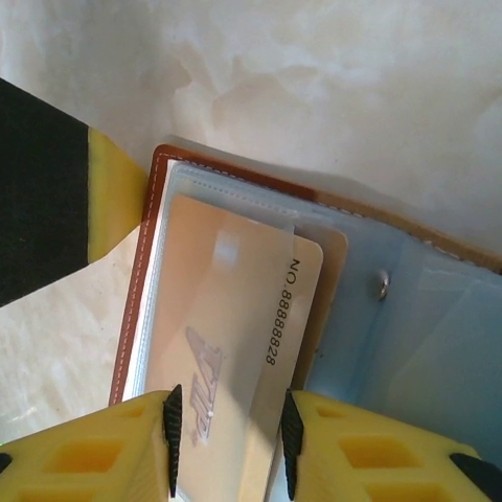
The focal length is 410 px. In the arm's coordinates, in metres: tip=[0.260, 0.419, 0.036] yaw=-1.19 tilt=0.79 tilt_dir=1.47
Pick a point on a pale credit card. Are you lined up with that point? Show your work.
Pale credit card: at (228, 303)
Spot straight below the gripper: (266, 391)
Gap right in the image ≈ -0.012 m
Gap up in the image ≈ 0.020 m
Image right, in the arm's axes = (cos(yaw), sin(yaw)) = (cos(-1.19), sin(-1.19)) = (0.372, -0.928)
Image up, in the arm's axes = (-sin(yaw), cos(yaw)) = (0.928, 0.372)
Move = gap right · image right + gap up · image up = -0.012 · (0.372, -0.928) + 0.020 · (0.928, 0.372) = (0.014, 0.019) m
Target = tip + move = (0.260, 0.419) + (0.014, 0.019) = (0.274, 0.438) m
Distance to move = √(0.014² + 0.019²) = 0.024 m
Lined up (within 0.02 m)? 0.024 ≥ 0.02, so no
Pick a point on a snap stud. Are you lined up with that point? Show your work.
Snap stud: at (382, 282)
Spot straight below the gripper: (266, 391)
Gap right in the image ≈ 0.025 m
Gap up in the image ≈ 0.029 m
Image right, in the arm's axes = (cos(yaw), sin(yaw)) = (cos(-1.19), sin(-1.19)) = (0.372, -0.928)
Image up, in the arm's axes = (-sin(yaw), cos(yaw)) = (0.928, 0.372)
Move = gap right · image right + gap up · image up = 0.025 · (0.372, -0.928) + 0.029 · (0.928, 0.372) = (0.036, -0.012) m
Target = tip + move = (0.260, 0.419) + (0.036, -0.012) = (0.296, 0.407) m
Distance to move = √(0.036² + (-0.012)²) = 0.038 m
Lined up (within 0.02 m)? 0.038 ≥ 0.02, so no
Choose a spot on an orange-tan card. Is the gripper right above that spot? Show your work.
Orange-tan card: at (335, 274)
Spot straight below the gripper: (266, 391)
Gap right in the image ≈ 0.015 m
Gap up in the image ≈ 0.030 m
Image right, in the arm's axes = (cos(yaw), sin(yaw)) = (cos(-1.19), sin(-1.19)) = (0.372, -0.928)
Image up, in the arm's axes = (-sin(yaw), cos(yaw)) = (0.928, 0.372)
Move = gap right · image right + gap up · image up = 0.015 · (0.372, -0.928) + 0.030 · (0.928, 0.372) = (0.033, -0.003) m
Target = tip + move = (0.260, 0.419) + (0.033, -0.003) = (0.293, 0.416) m
Distance to move = √(0.033² + (-0.003)²) = 0.033 m
Lined up (within 0.02 m)? 0.033 ≥ 0.02, so no
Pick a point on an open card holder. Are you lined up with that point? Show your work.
Open card holder: at (133, 303)
Spot straight below the gripper: (266, 391)
Gap right in the image ≈ -0.062 m
Gap up in the image ≈ 0.012 m
Image right, in the arm's axes = (cos(yaw), sin(yaw)) = (cos(-1.19), sin(-1.19)) = (0.372, -0.928)
Image up, in the arm's axes = (-sin(yaw), cos(yaw)) = (0.928, 0.372)
Move = gap right · image right + gap up · image up = -0.062 · (0.372, -0.928) + 0.012 · (0.928, 0.372) = (-0.012, 0.062) m
Target = tip + move = (0.260, 0.419) + (-0.012, 0.062) = (0.248, 0.481) m
Distance to move = √((-0.012)² + 0.062²) = 0.063 m
Lined up (within 0.02 m)? 0.063 ≥ 0.02, so no
